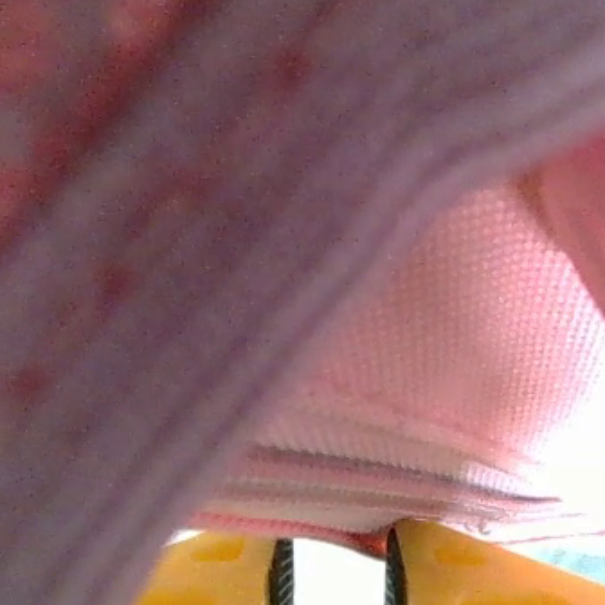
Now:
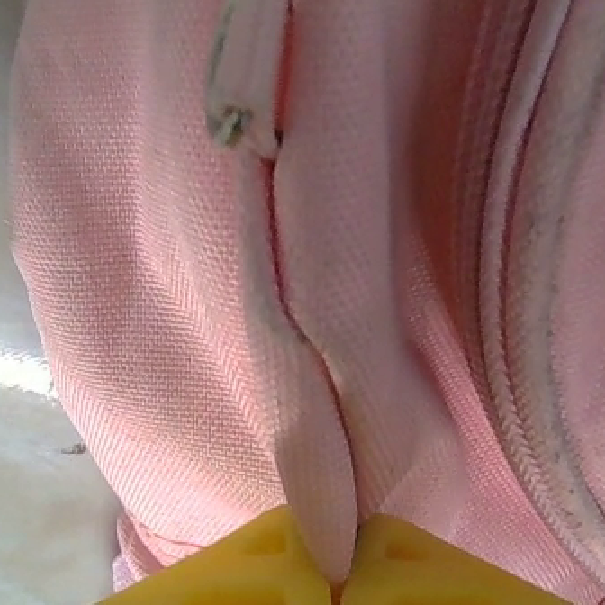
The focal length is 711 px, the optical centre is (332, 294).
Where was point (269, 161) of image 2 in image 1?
moved
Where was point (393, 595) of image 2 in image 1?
on the gripper
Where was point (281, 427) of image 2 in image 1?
moved
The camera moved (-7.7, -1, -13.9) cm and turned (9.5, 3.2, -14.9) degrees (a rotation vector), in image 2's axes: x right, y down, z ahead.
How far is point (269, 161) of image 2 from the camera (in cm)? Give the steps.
Same point in image 1: it moved, so can't triangulate
Depth by eye: about 7.4 cm
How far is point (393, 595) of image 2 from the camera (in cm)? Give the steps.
Same point in image 1: it moves with the camera, so can't triangulate
Depth by eye: about 7.1 cm
